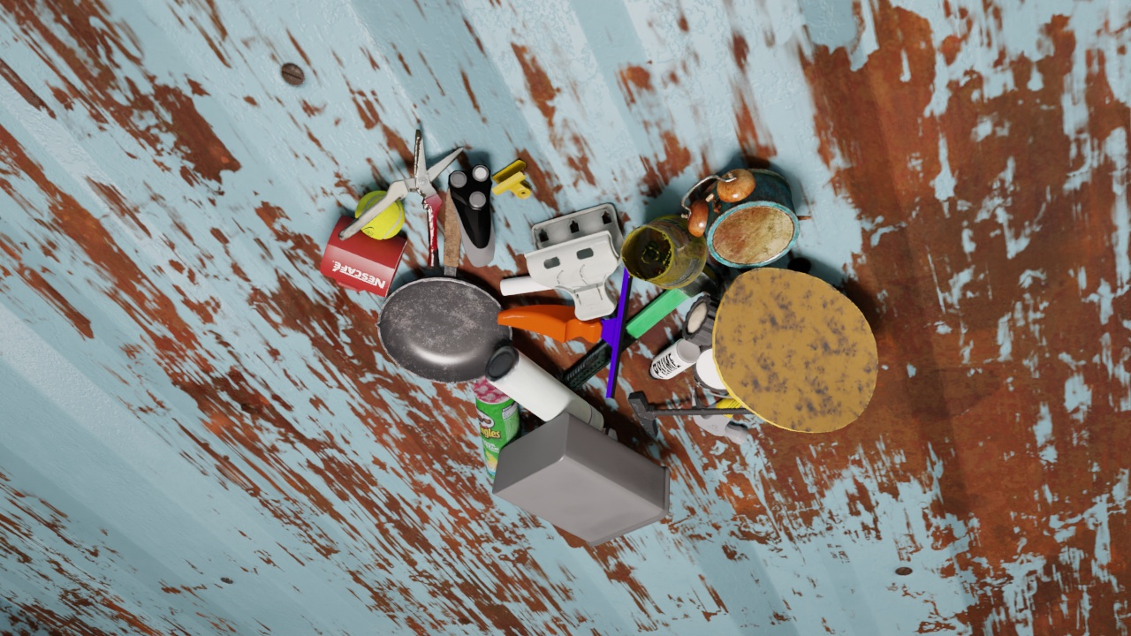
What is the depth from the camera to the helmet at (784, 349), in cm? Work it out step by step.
Opposite edges: (712, 349), (877, 349)
Real size across the line of sight ≈ 22.3 cm
Apparent size = 877 − 712 = 165 px
Focal length ≈ 810 px
Depth = focal length × real size / apparent size = 810 × 22.3 / 165 = 109.5 cm
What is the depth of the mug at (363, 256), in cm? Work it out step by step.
Opposite edges: (326, 245), (396, 270)
Real size across the line of sight ≈ 10.6 cm
Apparent size = √((396 − 326)² + (270 − 245)²) = 74 px
Depth = focal length × real size / apparent size = 810 × 10.6 / 74 = 116.0 cm
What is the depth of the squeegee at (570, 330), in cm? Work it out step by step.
Opposite edges: (498, 315), (626, 315)
Real size across the line of sight ≈ 18.8 cm
Apparent size = 626 − 498 = 128 px
Depth = focal length × real size / apparent size = 810 × 18.8 / 128 = 119.0 cm
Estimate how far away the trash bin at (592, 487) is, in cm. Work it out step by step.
Opposite edges: (510, 442), (659, 520)
Real size across the line of sight ≈ 27.3 cm
Apparent size = √((659 − 510)² + (520 − 442)²) = 168 px
Depth = focal length × real size / apparent size = 810 × 27.3 / 168 = 131.6 cm
